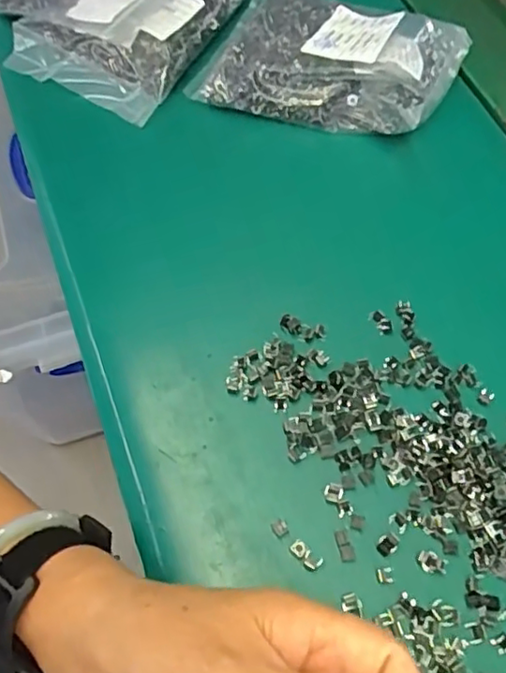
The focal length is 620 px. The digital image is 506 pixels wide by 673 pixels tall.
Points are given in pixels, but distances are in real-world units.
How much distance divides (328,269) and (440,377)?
184mm

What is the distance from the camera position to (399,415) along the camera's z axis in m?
0.31

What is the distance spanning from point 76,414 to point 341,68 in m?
0.79

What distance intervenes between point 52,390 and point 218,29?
0.70 m

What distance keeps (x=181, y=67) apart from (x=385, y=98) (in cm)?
14.6

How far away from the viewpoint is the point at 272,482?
0.30 metres

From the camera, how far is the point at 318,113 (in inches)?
16.31

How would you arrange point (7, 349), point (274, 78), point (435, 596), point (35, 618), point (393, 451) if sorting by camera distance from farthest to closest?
1. point (7, 349)
2. point (274, 78)
3. point (393, 451)
4. point (435, 596)
5. point (35, 618)

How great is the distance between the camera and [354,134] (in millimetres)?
417

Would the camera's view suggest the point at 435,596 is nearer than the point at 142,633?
No

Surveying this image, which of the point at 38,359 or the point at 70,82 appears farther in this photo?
the point at 38,359

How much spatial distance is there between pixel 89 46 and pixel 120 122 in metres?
0.06

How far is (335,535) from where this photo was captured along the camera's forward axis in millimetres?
288

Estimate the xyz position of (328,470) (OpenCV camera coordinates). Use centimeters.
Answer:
(3.8, 6.7, 30.5)

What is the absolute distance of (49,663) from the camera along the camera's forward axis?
0.25 meters

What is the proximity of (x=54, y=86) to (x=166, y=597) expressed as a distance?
1.195 ft

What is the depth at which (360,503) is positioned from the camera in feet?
0.97

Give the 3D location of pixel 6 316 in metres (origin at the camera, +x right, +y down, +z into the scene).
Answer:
(-0.306, -0.024, 0.765)

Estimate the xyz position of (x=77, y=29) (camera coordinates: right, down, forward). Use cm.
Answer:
(-12.2, -21.3, 43.5)

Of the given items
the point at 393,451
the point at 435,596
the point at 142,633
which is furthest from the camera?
the point at 393,451

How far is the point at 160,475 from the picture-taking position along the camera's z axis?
30.4 cm

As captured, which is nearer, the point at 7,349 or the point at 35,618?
the point at 35,618

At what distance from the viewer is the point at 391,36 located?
41.1 centimetres
